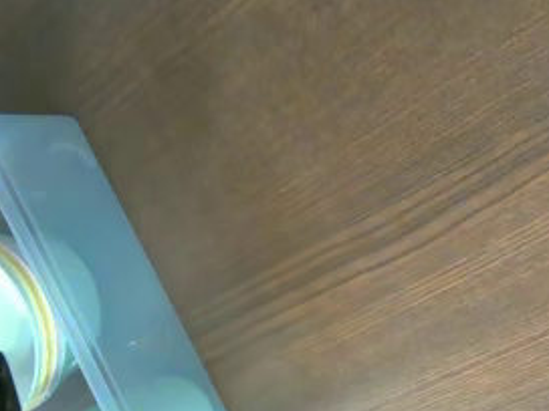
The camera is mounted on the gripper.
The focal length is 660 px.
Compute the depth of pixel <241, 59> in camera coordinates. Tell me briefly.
Along the camera's viewing axis, pixel <241, 59> is 39.3 cm out.

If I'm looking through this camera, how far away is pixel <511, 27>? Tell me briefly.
The camera sees pixel <511, 27> at a depth of 31.9 cm.

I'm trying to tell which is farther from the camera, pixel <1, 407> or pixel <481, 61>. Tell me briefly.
Depth comparison of pixel <1, 407> and pixel <481, 61>: the farther is pixel <481, 61>.

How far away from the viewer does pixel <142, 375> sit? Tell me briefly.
The distance from the camera to pixel <142, 375> is 39.6 cm.

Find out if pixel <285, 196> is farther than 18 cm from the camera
Yes

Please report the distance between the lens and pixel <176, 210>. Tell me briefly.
Relative to the camera, pixel <176, 210> sits at a depth of 43.4 cm.

